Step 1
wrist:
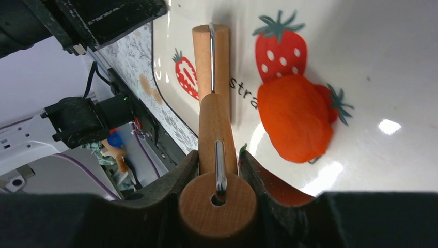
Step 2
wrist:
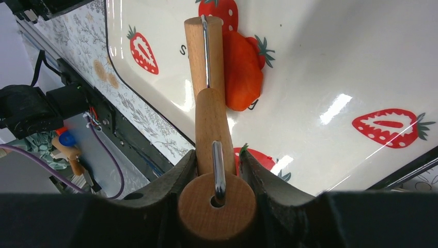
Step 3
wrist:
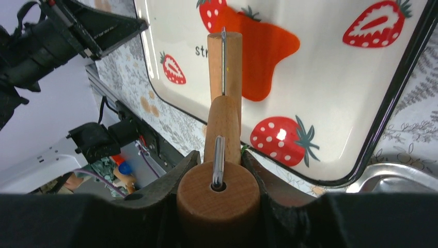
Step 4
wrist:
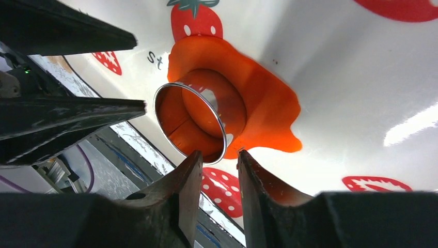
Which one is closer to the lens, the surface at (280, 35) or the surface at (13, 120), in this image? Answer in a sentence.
Of the surface at (280, 35) and the surface at (13, 120), the camera is closer to the surface at (13, 120).
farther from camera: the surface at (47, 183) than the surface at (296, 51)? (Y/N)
Y
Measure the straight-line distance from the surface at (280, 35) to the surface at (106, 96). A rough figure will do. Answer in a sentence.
The surface at (280, 35) and the surface at (106, 96) are 0.25m apart.
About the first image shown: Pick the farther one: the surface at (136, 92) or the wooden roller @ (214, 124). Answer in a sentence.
As for the surface at (136, 92) and the wooden roller @ (214, 124), the farther away is the surface at (136, 92).
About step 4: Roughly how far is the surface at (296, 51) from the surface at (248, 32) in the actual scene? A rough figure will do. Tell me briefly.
Straight-line distance, the surface at (296, 51) to the surface at (248, 32): 0.03m.
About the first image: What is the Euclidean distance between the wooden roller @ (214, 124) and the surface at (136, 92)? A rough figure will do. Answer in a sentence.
The direct distance between the wooden roller @ (214, 124) and the surface at (136, 92) works out to 0.35m.
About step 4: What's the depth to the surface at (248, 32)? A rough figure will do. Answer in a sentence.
The surface at (248, 32) lies at roughly 0.14m from the camera.
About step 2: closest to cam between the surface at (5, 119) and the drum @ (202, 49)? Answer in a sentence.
Between the drum @ (202, 49) and the surface at (5, 119), the nearer to the camera turns out to be the drum @ (202, 49).
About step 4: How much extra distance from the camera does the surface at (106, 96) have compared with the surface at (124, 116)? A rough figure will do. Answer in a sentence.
Along the depth axis, the surface at (106, 96) lies beyond the surface at (124, 116) by 0.15m.
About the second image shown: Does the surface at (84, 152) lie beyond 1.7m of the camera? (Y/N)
N
